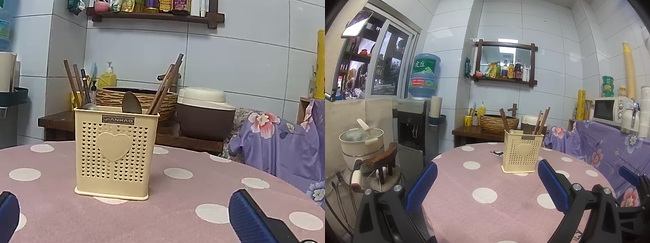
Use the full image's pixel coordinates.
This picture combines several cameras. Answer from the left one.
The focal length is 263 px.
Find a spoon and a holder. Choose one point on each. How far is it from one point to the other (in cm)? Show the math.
Spoon: pixel (131, 103), depth ≈ 47.2 cm
Holder: pixel (113, 152), depth ≈ 43.4 cm
Offset across the image ≈ 8.9 cm
Depth offset = 47.2 − 43.4 = 3.8 cm
Distance = √(offset across the image² + depth offset²) = √(8.9² + 3.8²) = 9.7 cm
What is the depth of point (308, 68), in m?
1.188
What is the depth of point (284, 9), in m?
1.176
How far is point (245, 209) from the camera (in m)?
0.093
